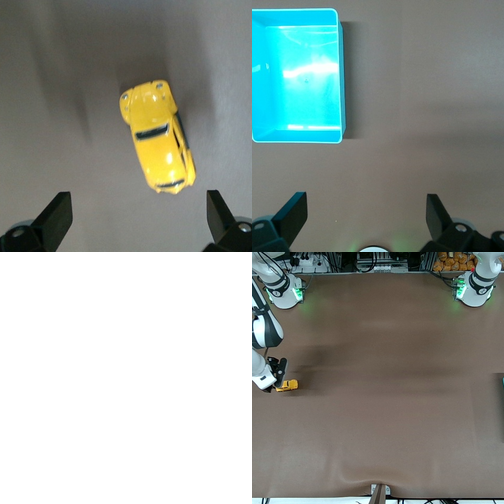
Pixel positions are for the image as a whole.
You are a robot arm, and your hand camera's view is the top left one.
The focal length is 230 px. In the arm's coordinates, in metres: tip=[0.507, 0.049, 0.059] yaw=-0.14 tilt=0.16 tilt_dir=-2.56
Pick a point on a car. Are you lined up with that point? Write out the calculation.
Car: at (157, 137)
Going straight down, the gripper lands at: (146, 173)
Offset right in the image: about 0.010 m
Offset up in the image: about 0.033 m
Image right, in the arm's axes = (cos(yaw), sin(yaw)) = (cos(-0.14), sin(-0.14)) = (0.990, -0.140)
Image up, in the arm's axes = (-sin(yaw), cos(yaw)) = (0.140, 0.990)
Move = offset right * image right + offset up * image up = 0.010 * (0.990, -0.140) + 0.033 * (0.140, 0.990) = (0.015, 0.031) m
Goal = tip + move = (0.507, 0.049) + (0.015, 0.031) = (0.522, 0.080) m
Length of the move = sqrt(0.015^2 + 0.031^2) = 0.034 m
Lined up (within 0.02 m)? 0.034 >= 0.02, so no
